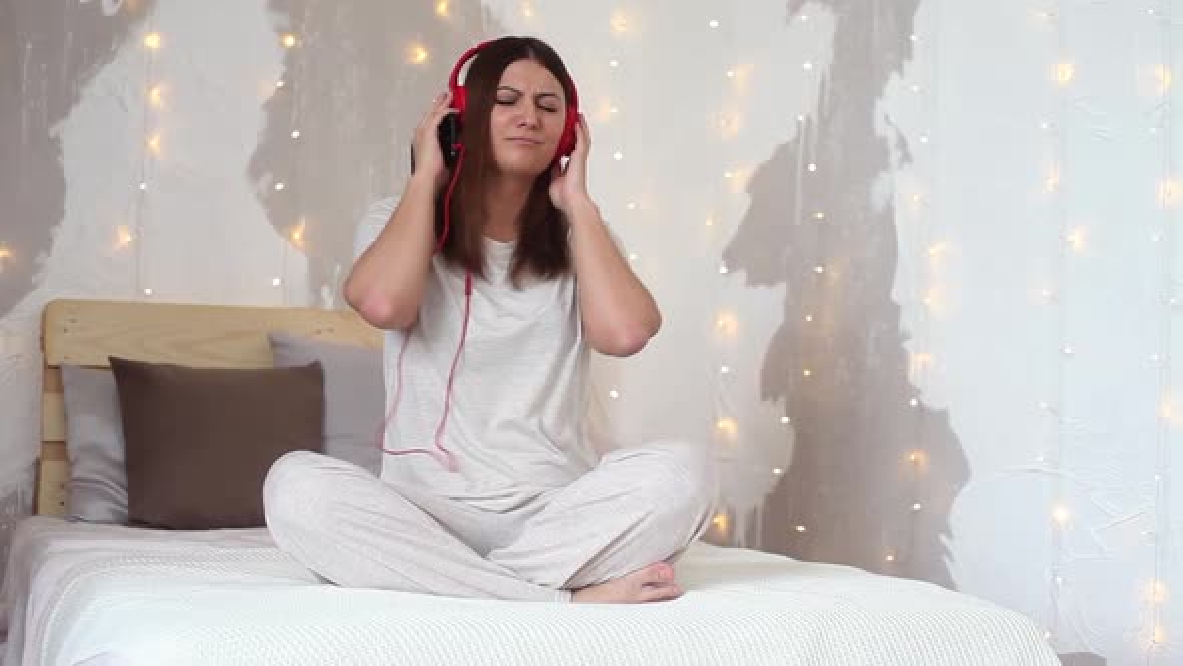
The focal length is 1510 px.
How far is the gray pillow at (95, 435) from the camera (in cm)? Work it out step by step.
Edges: (92, 367), (98, 522)
Real size: about 31.6 cm
Size in pixels = sqrt((98 - 92)^2 + (522 - 367)^2) = 155 px
Distance = focal length * real size / size in pixels = 1510 * 31.6 / 155 = 307.8 cm
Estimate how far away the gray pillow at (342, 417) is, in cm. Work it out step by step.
Edges: (271, 334), (376, 473)
Real size: about 37.6 cm
Size in pixels = sqrt((376 - 271)^2 + (473 - 334)^2) = 174 px
Distance = focal length * real size / size in pixels = 1510 * 37.6 / 174 = 326.3 cm
